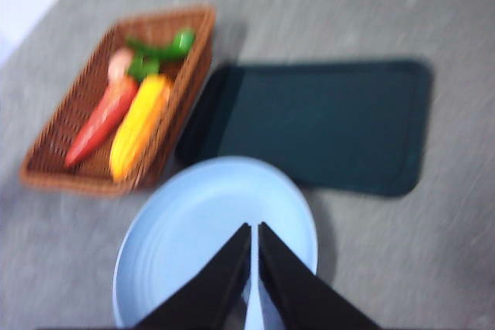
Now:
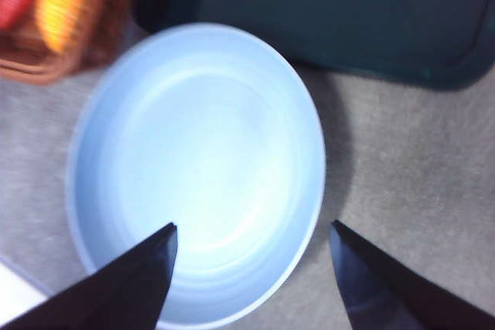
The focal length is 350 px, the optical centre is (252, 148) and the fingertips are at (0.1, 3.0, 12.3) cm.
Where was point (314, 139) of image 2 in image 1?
[306, 226]
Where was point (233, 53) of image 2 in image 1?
[250, 175]
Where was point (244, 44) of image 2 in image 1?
[259, 168]
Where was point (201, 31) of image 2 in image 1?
[229, 161]
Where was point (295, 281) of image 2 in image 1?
out of view
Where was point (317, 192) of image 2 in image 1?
[313, 263]
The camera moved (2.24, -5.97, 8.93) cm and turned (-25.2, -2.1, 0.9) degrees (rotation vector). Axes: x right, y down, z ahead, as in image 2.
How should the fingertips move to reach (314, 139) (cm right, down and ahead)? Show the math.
In image 1: (306, 226)
Lens distortion: small
Without the rotation = (306, 226) rotated by (25.2, 2.1, -0.9) degrees = (319, 69)
Disparity in y = 69 − 139 = -70 px
Pixels from centre = 69 − 148 = -79 px
Depth = (focal length × move down − pixels from centre × move ahead) / disparity = (350 × (-5.97) − (-79) × 8.93) / (-70) = (-2089.5 − (-705.47)) / (-70) = -1384.03 / (-70) = 19.8 cm
Right of the camera = (x − centre x) × depth / focal length = (314 − 252) × 19.8 / 350 = 3.5 cm
Down from the camera = (y − centre y) × depth / focal length = (139 − 148) × 19.8 / 350 = -0.5 cm
Offset = (right, down, depth) − fingertips = (3.5, -0.5, 19.8) − (0.1, 3.0, 12.3) = (3.4, -3.5, 7.5) cm
Would the fingertips close on that exact spot? no
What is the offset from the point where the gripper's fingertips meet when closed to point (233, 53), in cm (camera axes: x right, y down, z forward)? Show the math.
In image 1: (250, 175)
Lens distortion: small
Without the rotation = (250, 175) rotated by (25.2, 2.1, -0.9) degrees = (263, 15)
Disparity in y = 15 − 53 = -38 px
Pixels from centre = 15 − 148 = -133 px
Depth = (focal length × move down − pixels from centre × move ahead) / disparity = (350 × (-5.97) − (-133) × 8.93) / (-38) = (-2089.5 − (-1187.69)) / (-38) = -901.81 / (-38) = 23.7 cm
Right of the camera = (x − centre x) × depth / focal length = (233 − 252) × 23.7 / 350 = -1.3 cm
Down from the camera = (y − centre y) × depth / focal length = (53 − 148) × 23.7 / 350 = -6.4 cm
Offset = (right, down, depth) − fingertips = (-1.3, -6.4, 23.7) − (0.1, 3.0, 12.3) = (-1.4, -9.4, 11.4) cm
Would the fingertips close on that exact spot? no
